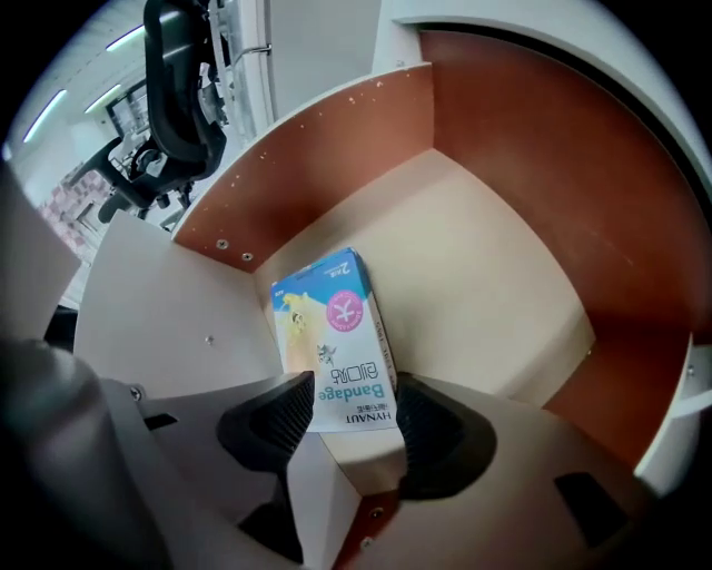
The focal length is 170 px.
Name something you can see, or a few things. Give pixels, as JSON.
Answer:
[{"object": "open desk drawer", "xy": [488, 267]}]

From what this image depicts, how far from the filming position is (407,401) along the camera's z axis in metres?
0.07
